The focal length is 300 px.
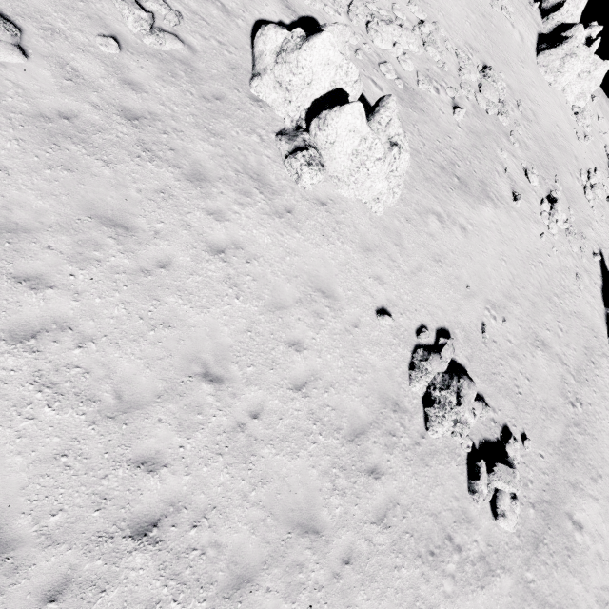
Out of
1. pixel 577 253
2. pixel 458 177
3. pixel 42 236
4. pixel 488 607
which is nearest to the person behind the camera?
pixel 42 236

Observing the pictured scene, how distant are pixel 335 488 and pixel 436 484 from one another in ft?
12.6

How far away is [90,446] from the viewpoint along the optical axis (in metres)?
5.58

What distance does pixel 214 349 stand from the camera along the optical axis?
7.23m

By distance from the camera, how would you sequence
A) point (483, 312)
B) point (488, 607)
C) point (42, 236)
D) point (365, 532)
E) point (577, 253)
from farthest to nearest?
point (577, 253) → point (483, 312) → point (488, 607) → point (365, 532) → point (42, 236)

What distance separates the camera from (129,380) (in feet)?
20.3

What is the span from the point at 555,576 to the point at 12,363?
18.0 meters

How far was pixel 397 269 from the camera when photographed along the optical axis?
37.4ft

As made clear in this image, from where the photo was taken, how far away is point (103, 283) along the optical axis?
645 cm

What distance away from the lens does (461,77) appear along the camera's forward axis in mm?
17844

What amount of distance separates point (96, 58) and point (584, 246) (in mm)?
29024

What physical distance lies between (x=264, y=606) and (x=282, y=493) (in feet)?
6.51

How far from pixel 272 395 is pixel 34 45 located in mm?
10230

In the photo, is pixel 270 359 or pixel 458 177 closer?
pixel 270 359

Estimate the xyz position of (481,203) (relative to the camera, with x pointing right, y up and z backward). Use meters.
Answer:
(9.20, 5.28, -15.88)

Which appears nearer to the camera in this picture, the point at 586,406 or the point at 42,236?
the point at 42,236

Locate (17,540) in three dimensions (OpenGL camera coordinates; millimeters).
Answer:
(-4490, -3701, -4766)

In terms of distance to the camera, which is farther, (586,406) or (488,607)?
(586,406)

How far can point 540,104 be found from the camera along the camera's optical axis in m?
22.8

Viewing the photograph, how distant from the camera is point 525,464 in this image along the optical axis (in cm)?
1220

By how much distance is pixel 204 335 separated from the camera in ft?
23.6

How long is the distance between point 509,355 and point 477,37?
832 inches

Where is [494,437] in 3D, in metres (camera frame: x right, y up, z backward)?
(7.25, -5.07, -11.63)
